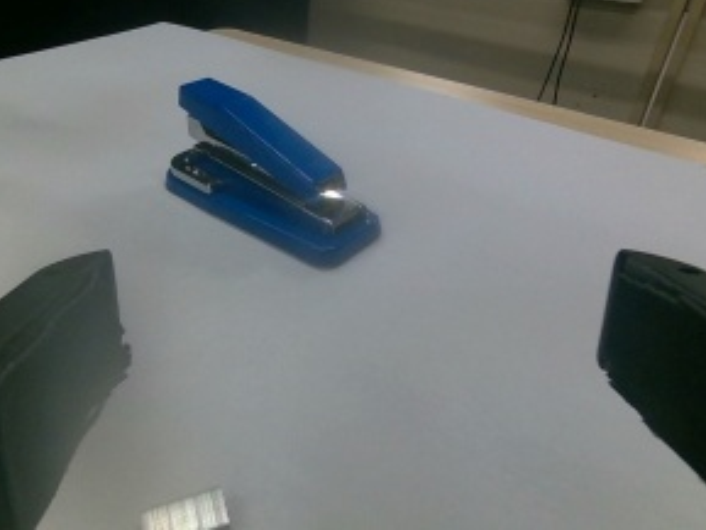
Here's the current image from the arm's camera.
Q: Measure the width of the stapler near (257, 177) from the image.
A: about 5.8 centimetres
